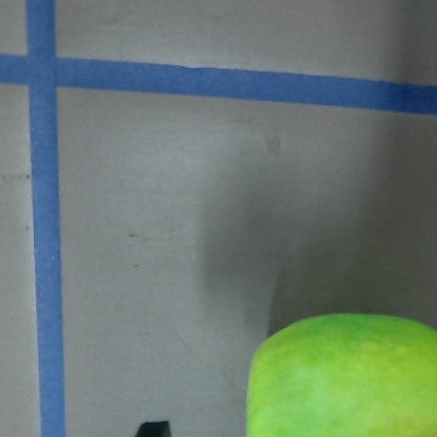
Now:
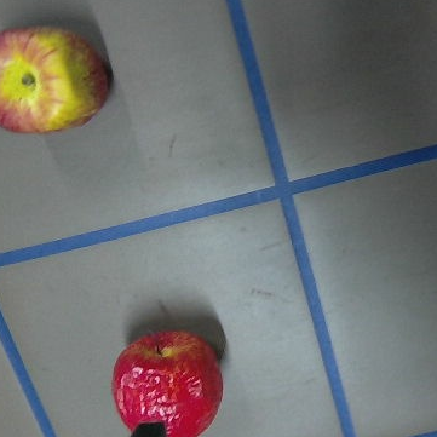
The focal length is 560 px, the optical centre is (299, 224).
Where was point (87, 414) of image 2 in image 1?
out of view
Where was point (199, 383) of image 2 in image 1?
out of view
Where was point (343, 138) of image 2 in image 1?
[186, 2]
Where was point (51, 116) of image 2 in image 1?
out of view
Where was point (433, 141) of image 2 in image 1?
[367, 70]
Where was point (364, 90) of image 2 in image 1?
out of view
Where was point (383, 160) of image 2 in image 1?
[255, 76]
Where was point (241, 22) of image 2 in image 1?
out of view
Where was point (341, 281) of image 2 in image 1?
[114, 292]
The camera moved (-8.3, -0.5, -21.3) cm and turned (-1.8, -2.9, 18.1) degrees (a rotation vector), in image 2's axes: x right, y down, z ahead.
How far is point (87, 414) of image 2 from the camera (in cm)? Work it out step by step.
Same point in image 1: out of view, so can't triangulate
Depth by eye ≈ 46.0 cm
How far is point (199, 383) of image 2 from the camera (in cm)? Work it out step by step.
Same point in image 1: out of view, so can't triangulate
Depth by eye ≈ 39.4 cm
